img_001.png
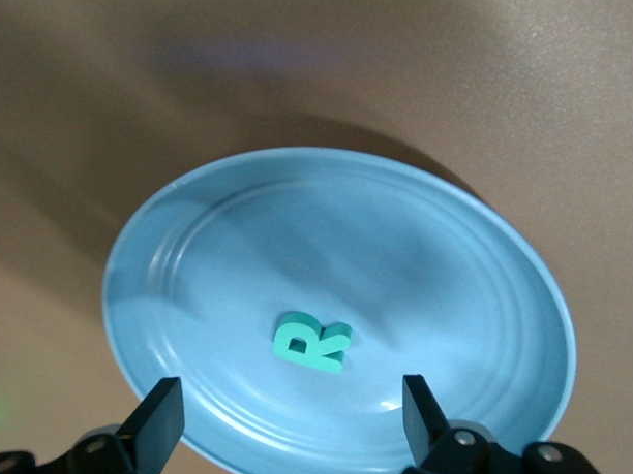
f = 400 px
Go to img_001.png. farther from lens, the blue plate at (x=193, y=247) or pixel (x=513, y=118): The blue plate at (x=193, y=247)
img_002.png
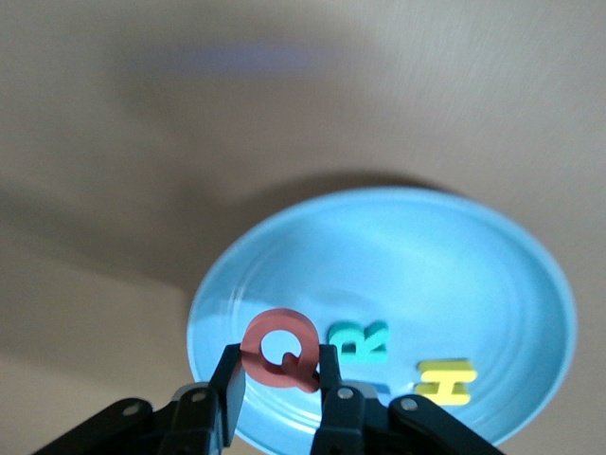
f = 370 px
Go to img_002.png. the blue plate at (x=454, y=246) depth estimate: 18.1 centimeters
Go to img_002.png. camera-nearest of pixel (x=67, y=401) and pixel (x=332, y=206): Pixel (x=332, y=206)
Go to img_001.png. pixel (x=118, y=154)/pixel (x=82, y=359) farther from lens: Pixel (x=82, y=359)
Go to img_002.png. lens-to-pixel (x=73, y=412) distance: 25.9 centimeters
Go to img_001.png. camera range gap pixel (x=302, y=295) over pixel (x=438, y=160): 3.4 centimeters
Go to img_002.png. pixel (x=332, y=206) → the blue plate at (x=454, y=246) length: 6.8 centimeters
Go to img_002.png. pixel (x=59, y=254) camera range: 19.8 centimeters
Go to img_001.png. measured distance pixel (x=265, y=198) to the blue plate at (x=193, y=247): 4.1 centimeters
